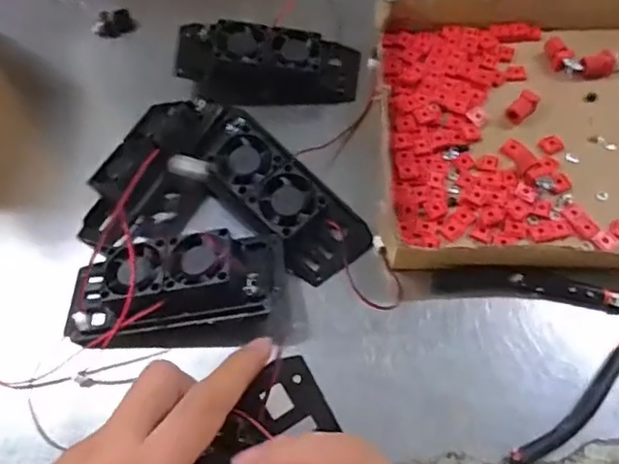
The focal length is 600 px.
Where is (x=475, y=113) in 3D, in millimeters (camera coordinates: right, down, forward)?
(122, -86, 446)

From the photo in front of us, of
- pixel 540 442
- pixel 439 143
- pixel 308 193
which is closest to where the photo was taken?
pixel 540 442

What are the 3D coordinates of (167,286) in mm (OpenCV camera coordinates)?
(-84, 32, 348)

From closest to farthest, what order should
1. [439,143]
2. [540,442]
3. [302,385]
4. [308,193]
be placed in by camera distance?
[302,385], [540,442], [308,193], [439,143]

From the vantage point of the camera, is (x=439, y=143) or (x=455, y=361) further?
(x=439, y=143)

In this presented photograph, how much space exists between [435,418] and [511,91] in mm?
259

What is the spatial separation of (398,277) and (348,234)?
1.71 inches

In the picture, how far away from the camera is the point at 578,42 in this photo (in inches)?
19.28

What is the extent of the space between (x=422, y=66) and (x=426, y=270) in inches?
6.80

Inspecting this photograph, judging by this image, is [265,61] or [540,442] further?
[265,61]

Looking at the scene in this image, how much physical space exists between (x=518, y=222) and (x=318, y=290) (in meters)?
0.139

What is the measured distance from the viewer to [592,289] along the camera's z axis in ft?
1.199

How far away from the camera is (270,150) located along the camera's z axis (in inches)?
15.77

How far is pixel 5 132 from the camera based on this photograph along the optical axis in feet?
1.781

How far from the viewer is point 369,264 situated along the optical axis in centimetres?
39.0

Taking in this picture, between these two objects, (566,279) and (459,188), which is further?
(459,188)

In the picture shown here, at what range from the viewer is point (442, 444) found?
0.328 m

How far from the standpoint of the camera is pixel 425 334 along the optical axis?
36.1 centimetres

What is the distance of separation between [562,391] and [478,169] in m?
0.162

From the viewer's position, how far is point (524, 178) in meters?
0.405

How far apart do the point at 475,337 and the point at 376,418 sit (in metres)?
0.080

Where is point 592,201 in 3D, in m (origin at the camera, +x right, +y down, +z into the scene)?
(0.189, -0.019, 0.403)

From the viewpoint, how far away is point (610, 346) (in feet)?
1.162
